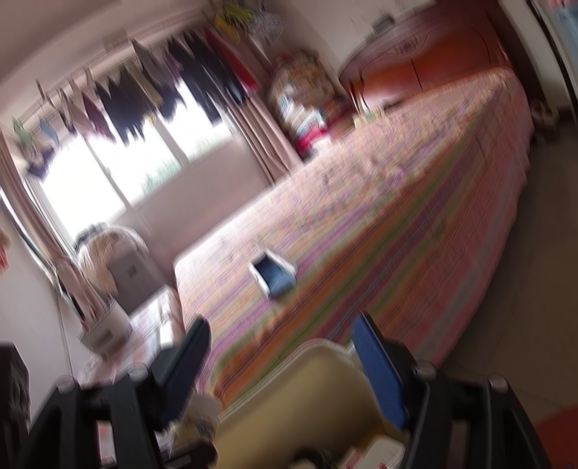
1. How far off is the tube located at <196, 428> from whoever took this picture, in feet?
~0.4 ft
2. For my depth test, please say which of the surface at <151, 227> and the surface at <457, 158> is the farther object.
the surface at <151, 227>
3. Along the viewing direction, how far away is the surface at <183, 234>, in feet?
~8.8 ft
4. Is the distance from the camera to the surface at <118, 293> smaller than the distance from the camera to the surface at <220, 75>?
yes
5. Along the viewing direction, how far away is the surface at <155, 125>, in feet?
~8.3 ft
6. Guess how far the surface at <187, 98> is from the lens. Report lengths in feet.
~8.1 ft
